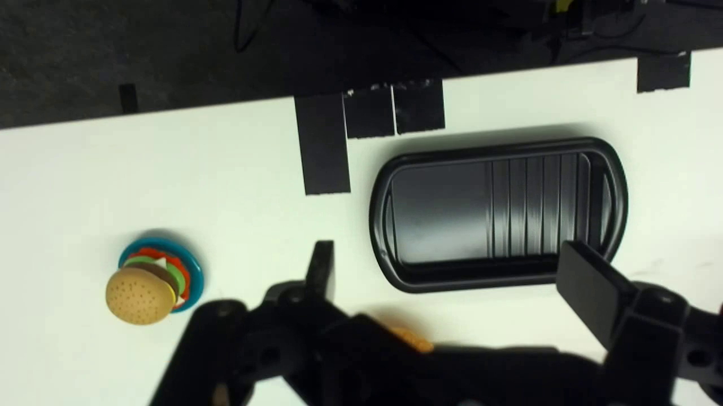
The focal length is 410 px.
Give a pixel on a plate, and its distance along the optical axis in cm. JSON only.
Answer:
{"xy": [196, 277], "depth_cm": 48.0}

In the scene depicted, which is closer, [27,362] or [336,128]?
[336,128]

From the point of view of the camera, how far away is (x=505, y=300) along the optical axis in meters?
0.479

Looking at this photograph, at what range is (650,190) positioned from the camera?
0.440m

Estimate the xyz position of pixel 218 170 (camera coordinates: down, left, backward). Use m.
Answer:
(-0.038, 0.160, -0.458)

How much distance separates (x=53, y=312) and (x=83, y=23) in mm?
1147

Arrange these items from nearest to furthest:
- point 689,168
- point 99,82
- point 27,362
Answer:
point 689,168
point 27,362
point 99,82

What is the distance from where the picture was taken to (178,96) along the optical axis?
4.324 ft

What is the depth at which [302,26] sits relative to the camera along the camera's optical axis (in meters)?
1.244

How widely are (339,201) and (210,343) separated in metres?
0.366

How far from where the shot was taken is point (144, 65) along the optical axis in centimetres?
130.4

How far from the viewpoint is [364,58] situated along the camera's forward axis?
125.1 cm

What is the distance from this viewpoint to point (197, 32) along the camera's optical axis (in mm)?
1272

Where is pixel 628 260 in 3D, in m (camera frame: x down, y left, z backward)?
(0.062, -0.294, -0.461)

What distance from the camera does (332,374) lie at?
9.6 cm

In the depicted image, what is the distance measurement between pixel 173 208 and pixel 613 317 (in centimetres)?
45.4

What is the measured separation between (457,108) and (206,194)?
29.0 centimetres

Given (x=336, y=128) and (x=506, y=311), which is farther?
(x=506, y=311)
